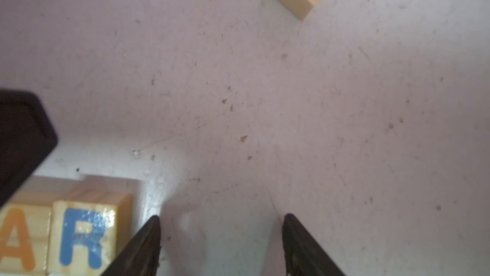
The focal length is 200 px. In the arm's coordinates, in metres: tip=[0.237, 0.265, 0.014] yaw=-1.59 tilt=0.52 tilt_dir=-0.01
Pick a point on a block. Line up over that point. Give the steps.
Block: at (91, 230)
Spot straight below the gripper: (225, 220)
Error right in the picture ~ -0.061 m
Error up in the picture ~ 0.001 m
Picture right, in the arm's axes = (cos(yaw), sin(yaw)) = (cos(-1.59), sin(-1.59)) = (-0.019, -1.000)
Picture up, in the arm's axes = (-sin(yaw), cos(yaw)) = (1.000, -0.019)
Move = error right * picture right + error up * picture up = -0.061 * (-0.019, -1.000) + 0.001 * (1.000, -0.019) = (0.002, 0.061) m
Target = tip + move = (0.237, 0.265) + (0.002, 0.061) = (0.239, 0.326) m
Length of the move = sqrt(0.002**2 + 0.061**2) = 0.061 m
Lined up before moving (within 0.02 m)? 0.061 >= 0.02, so no
